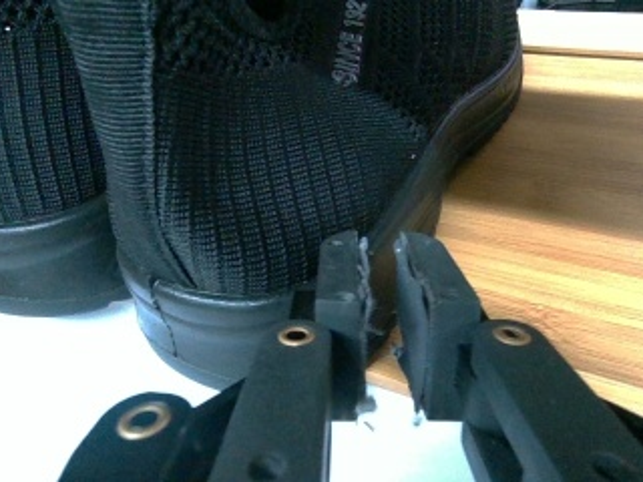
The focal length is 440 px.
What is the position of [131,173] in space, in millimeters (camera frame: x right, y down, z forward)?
(-42, -15, 98)

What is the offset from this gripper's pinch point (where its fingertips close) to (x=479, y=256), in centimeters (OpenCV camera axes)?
(4.4, -0.3, 4.4)

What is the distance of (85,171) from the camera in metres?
0.136

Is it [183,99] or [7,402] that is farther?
[7,402]

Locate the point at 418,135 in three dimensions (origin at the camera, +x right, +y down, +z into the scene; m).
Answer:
(0.030, -0.032, 0.133)

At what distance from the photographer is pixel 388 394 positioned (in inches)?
5.16

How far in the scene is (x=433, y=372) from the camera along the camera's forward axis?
0.077m

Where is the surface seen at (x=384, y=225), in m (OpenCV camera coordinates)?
(0.015, -0.004, 0.104)

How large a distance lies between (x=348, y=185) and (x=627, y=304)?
99 millimetres

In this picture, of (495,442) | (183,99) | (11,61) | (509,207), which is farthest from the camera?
(509,207)

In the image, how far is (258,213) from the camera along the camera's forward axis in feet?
0.347

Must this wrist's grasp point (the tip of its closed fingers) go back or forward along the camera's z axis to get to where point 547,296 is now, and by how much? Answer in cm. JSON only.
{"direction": "forward", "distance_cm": 2.9}

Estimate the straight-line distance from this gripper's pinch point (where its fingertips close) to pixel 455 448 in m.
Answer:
0.056

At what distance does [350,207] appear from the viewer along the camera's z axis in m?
0.108

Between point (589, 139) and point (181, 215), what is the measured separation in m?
0.176

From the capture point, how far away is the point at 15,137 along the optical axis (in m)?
0.126

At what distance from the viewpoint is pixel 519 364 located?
0.062 metres

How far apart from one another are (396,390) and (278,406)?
84 mm

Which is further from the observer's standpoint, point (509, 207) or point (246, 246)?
point (509, 207)

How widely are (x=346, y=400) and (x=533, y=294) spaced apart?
0.092 meters

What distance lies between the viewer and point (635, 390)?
4.61 inches

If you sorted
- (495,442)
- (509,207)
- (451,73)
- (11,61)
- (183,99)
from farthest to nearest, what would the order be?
(509,207), (451,73), (11,61), (183,99), (495,442)

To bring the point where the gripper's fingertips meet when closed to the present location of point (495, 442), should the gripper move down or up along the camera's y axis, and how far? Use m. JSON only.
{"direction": "down", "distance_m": 0.024}

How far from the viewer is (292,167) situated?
0.107 meters

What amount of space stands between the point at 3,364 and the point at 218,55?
14.9 cm

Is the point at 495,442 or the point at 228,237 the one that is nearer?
the point at 495,442

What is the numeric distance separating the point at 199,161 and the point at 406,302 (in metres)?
0.055
